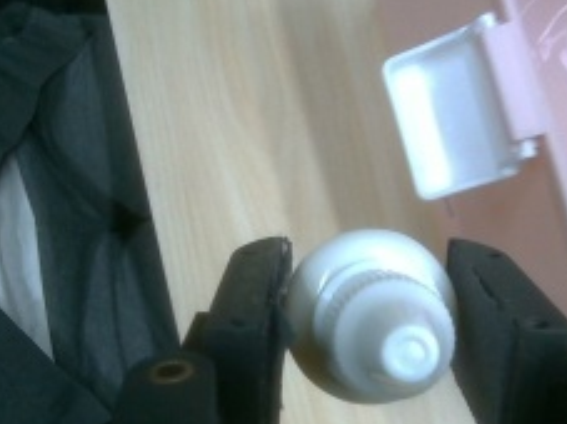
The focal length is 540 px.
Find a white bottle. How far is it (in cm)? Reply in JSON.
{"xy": [370, 295], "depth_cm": 8.0}
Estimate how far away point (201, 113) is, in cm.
26.2
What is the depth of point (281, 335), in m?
0.087
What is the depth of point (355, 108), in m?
0.267
